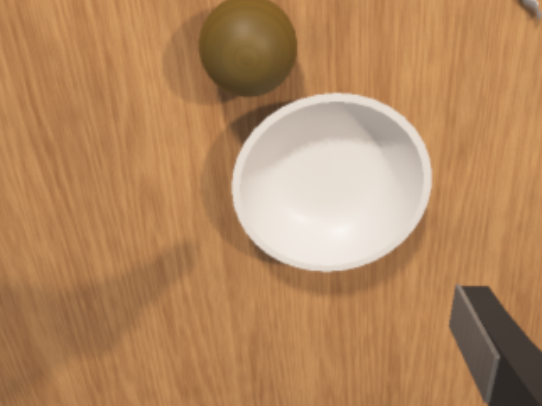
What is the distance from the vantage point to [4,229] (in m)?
0.242

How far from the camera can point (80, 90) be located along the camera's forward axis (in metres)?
0.212

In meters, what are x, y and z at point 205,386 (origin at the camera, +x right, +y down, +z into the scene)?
(-0.034, 0.095, 0.289)

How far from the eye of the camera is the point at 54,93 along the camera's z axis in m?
0.213

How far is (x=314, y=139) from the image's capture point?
0.219 meters

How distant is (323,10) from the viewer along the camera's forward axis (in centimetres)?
19.8

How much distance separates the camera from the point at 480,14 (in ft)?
0.655

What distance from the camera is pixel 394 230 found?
0.734 ft

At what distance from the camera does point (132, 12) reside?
0.650ft

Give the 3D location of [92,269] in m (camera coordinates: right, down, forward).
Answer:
(-0.082, 0.030, 0.253)

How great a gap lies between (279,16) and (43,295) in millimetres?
172
